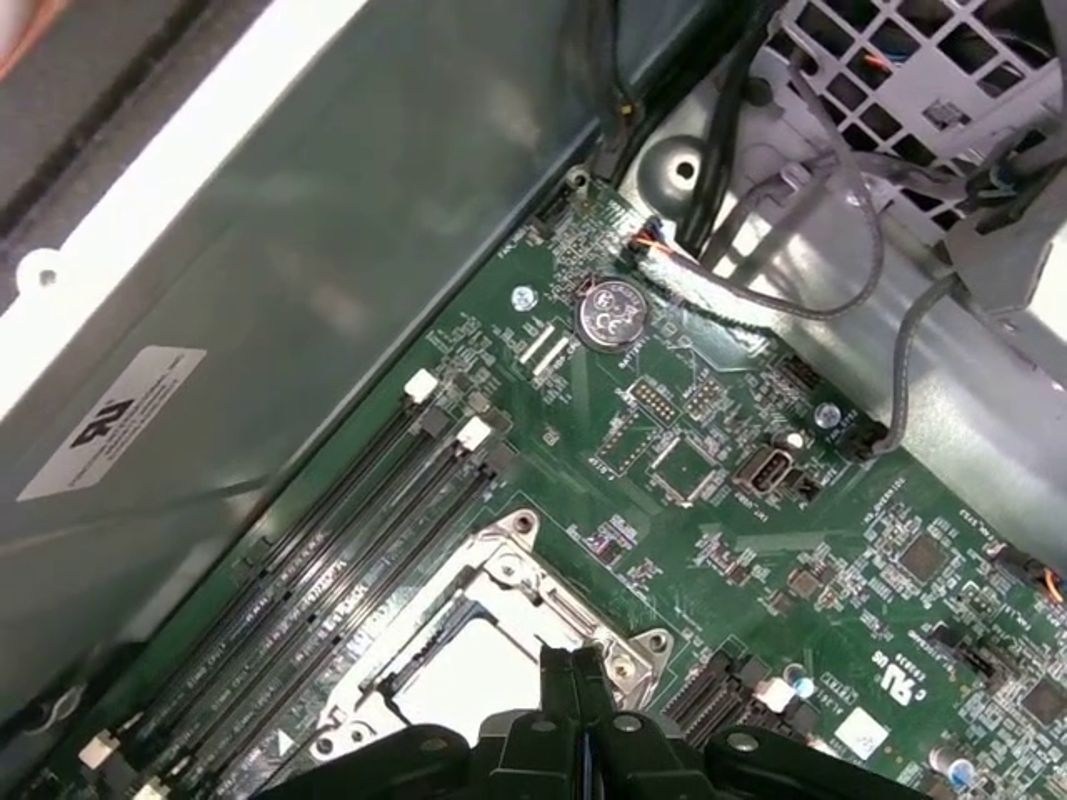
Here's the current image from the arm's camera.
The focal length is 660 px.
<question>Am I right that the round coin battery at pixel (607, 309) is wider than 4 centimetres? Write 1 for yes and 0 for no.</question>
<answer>0</answer>
